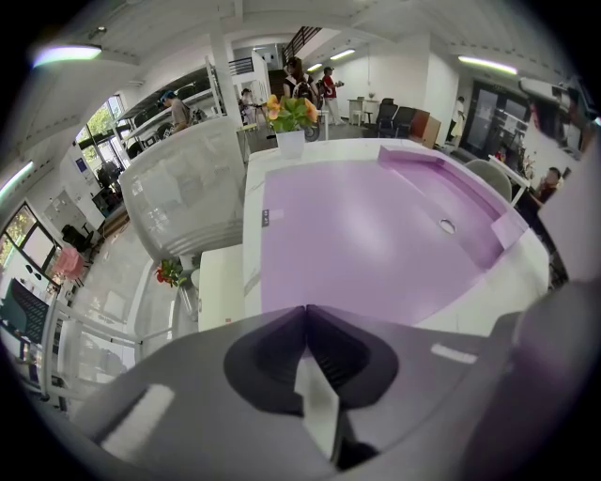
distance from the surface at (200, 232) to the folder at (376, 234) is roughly 50.4 centimeters
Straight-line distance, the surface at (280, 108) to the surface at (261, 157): 16.2 centimeters.
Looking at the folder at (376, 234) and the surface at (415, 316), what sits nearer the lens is the surface at (415, 316).
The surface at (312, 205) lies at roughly 20.4 centimeters from the camera.
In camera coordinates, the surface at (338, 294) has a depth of 11.9 centimeters.
